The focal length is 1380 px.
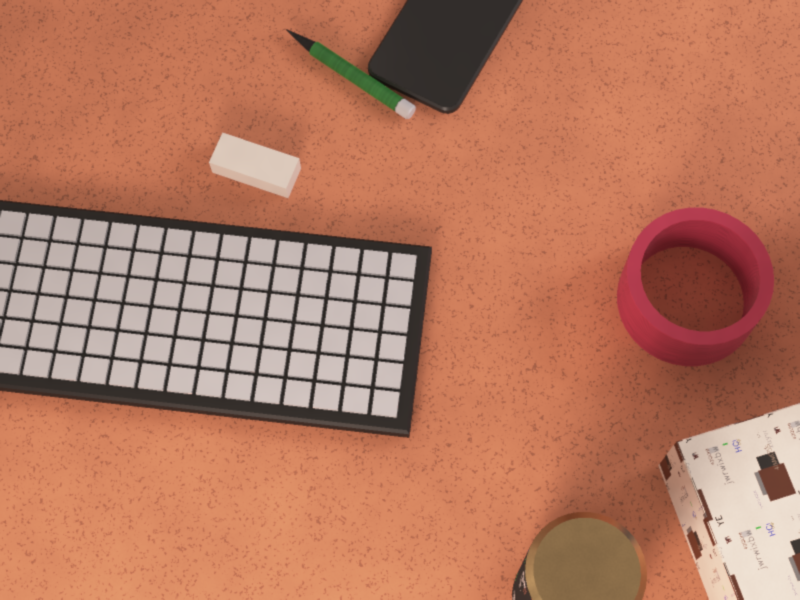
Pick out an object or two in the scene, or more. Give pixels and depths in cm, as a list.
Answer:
- marker (356,76): 97.3 cm

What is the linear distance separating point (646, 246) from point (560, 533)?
0.22 m

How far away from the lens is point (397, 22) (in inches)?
38.95

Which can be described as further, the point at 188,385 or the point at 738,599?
the point at 188,385

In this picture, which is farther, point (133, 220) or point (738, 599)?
point (133, 220)

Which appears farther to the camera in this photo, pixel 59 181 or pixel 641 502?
pixel 59 181

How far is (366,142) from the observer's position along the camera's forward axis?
0.97m

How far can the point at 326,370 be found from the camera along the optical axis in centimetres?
89.5

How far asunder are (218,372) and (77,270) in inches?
4.78

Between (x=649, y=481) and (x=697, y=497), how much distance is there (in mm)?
71

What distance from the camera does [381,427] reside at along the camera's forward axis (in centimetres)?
88.5

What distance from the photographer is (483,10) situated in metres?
0.99

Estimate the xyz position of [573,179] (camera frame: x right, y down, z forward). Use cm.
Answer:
(12.0, -8.3, 95.6)

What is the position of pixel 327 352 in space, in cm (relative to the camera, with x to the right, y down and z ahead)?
(-4.7, 3.4, 90.2)

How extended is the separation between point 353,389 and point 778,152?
1.119 feet

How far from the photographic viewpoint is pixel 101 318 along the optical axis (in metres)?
0.91

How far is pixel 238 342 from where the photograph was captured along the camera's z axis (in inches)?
35.62

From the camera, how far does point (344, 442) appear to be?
2.942ft
